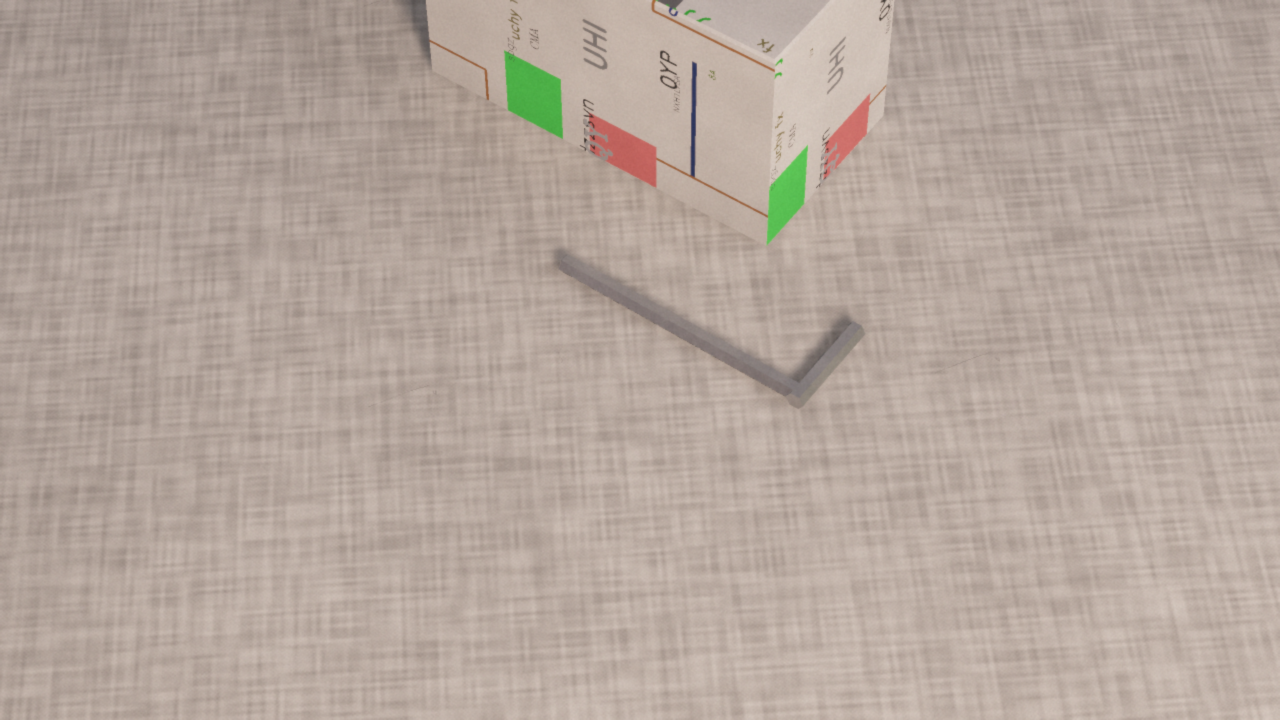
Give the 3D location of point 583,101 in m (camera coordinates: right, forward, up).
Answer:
(-0.017, 0.797, 0.076)

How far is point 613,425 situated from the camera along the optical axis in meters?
0.752

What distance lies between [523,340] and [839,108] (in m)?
0.114

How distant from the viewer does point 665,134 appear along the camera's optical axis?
2.571 feet

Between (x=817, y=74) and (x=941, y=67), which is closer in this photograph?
(x=817, y=74)

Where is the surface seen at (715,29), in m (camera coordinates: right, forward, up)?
(0.021, 0.739, 0.090)

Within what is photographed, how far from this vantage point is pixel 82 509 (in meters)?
0.735

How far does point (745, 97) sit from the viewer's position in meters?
0.749

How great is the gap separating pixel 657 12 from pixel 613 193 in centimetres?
7.4

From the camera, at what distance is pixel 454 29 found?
0.813 m

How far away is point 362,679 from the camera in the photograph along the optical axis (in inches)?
27.61

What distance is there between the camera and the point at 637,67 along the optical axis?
30.32 inches

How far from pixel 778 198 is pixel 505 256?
81mm

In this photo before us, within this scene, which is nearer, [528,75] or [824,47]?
[824,47]

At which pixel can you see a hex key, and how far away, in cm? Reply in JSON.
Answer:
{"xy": [717, 345], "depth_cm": 76.2}

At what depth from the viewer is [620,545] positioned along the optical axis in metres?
0.727

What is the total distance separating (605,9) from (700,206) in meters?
0.070
